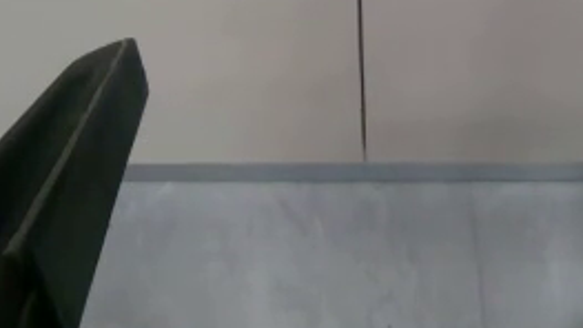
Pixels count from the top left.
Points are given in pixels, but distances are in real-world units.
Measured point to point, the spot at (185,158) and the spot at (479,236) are 32.0 centimetres apart.
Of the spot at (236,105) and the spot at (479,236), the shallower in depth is the spot at (236,105).
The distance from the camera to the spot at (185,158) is 71.7 centimetres.
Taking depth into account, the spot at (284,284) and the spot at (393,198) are 15.3 centimetres apart.
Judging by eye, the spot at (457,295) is 73.8 centimetres from the camera.
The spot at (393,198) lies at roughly 80.5 centimetres from the camera.
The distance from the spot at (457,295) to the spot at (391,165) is 15.6 centimetres.
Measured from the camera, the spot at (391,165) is 79.4 centimetres away.
